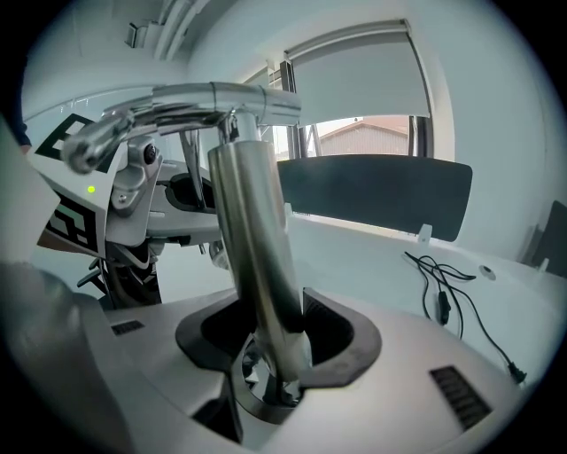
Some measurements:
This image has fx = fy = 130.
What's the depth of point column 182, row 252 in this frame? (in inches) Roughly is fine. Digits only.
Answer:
17
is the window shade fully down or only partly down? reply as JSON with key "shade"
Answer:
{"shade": "partly down"}
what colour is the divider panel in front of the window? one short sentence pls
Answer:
The divider panel is dark grey.
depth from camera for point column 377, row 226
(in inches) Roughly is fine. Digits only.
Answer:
17
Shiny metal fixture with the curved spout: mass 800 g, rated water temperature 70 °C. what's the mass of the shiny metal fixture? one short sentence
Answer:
Its mass is 800 g.
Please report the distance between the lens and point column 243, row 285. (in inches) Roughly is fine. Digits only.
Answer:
3
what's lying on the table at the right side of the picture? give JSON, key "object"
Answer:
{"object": "black cable"}
